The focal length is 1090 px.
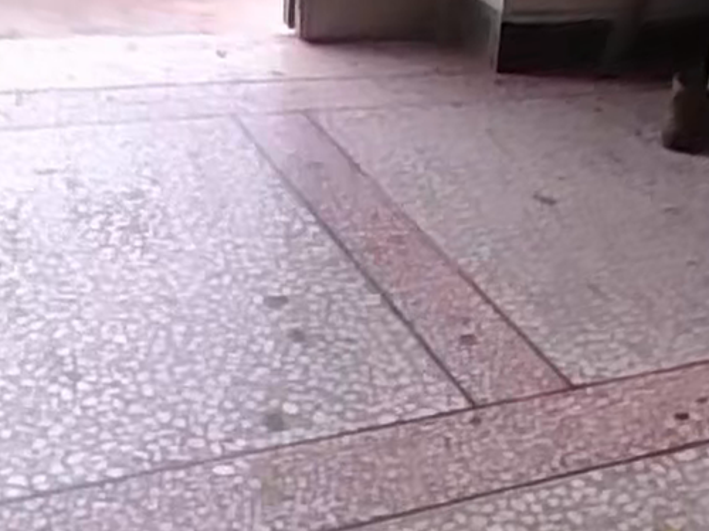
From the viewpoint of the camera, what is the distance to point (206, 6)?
9.034 feet

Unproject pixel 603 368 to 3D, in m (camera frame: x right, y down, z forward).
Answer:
(0.329, 0.136, 1.417)

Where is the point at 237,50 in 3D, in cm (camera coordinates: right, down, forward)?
(-25.0, -46.8, 242.9)

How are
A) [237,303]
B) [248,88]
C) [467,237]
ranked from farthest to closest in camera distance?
[248,88] > [467,237] > [237,303]

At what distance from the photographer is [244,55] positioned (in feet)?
7.825

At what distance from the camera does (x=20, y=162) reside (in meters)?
1.844

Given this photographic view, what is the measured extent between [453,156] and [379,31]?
31.32 inches

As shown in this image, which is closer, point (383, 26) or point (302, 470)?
point (302, 470)

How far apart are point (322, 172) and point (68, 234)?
463 millimetres

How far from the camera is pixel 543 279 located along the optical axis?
5.327 feet

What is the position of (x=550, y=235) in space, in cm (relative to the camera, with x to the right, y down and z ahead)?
(32.0, -4.9, 176.0)

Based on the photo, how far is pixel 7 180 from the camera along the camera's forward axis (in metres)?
1.788

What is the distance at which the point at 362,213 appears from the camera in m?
1.795

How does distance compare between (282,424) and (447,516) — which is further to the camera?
(282,424)

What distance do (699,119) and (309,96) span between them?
0.862m

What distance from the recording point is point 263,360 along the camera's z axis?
4.527ft

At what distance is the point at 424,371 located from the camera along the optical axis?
4.519ft

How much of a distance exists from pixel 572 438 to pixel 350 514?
30.1 cm

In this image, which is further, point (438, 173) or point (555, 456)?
point (438, 173)

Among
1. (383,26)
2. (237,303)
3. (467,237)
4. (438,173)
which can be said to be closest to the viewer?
(237,303)

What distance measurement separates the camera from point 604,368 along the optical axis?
141.8cm

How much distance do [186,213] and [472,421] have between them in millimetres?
646

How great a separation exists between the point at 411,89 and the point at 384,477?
4.169ft
